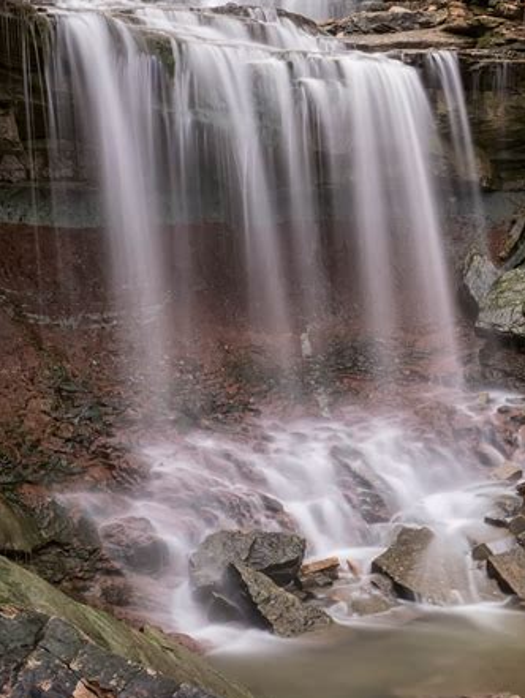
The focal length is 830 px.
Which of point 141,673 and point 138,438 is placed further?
point 138,438

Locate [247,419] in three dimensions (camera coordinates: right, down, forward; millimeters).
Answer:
(-200, 937, 11139)

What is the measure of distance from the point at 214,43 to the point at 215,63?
32 centimetres

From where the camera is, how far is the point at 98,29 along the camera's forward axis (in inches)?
394

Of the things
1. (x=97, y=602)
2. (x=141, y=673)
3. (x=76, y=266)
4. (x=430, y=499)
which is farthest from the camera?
(x=76, y=266)

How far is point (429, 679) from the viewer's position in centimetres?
566

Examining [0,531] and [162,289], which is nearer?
[0,531]

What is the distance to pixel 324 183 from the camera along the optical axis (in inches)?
503

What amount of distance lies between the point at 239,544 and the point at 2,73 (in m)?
6.02

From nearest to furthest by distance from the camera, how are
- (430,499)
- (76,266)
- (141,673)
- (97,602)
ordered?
1. (141,673)
2. (97,602)
3. (430,499)
4. (76,266)

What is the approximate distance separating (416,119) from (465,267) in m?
2.61

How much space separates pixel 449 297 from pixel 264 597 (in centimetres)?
802

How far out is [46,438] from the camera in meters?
9.17

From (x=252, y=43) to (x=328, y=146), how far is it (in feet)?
6.28

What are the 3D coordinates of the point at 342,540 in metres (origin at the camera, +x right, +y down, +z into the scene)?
(0.82, 1.96, 8.56)

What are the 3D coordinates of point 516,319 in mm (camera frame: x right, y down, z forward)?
(3776, -437, 12279)

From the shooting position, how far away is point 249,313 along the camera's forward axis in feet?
41.7

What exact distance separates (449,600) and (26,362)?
5.71 metres

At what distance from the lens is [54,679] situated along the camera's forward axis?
2.78m

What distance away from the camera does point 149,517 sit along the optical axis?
8.31 meters

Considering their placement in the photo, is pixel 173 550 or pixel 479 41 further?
pixel 479 41

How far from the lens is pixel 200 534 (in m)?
8.18

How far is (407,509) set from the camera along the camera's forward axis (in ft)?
30.4
